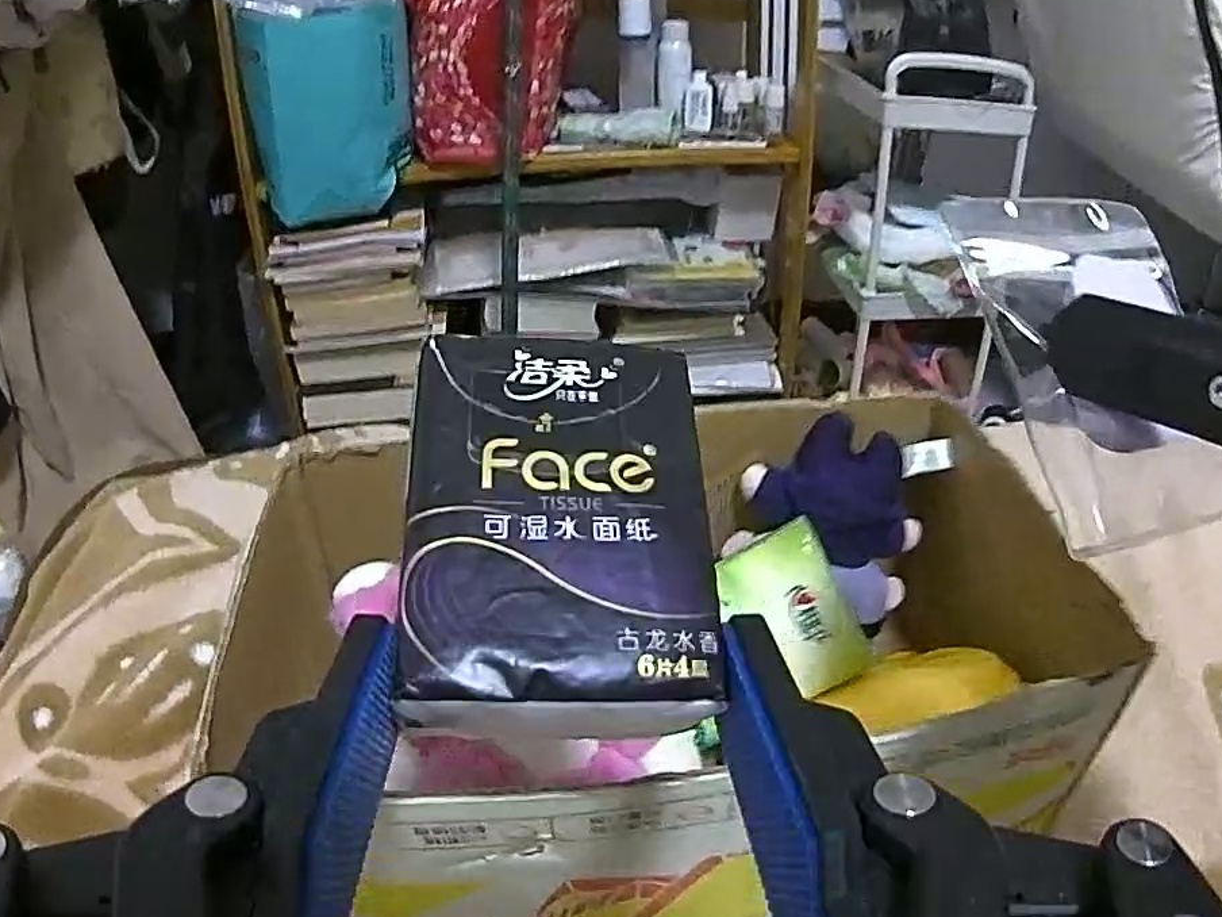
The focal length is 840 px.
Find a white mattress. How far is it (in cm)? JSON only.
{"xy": [1137, 37], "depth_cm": 65.7}
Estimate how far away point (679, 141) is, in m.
0.964
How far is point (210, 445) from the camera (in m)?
1.044
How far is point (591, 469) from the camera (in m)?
0.125
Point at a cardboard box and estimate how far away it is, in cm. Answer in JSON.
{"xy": [506, 879], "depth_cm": 17.8}
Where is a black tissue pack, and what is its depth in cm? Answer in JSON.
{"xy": [558, 605], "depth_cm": 11.2}
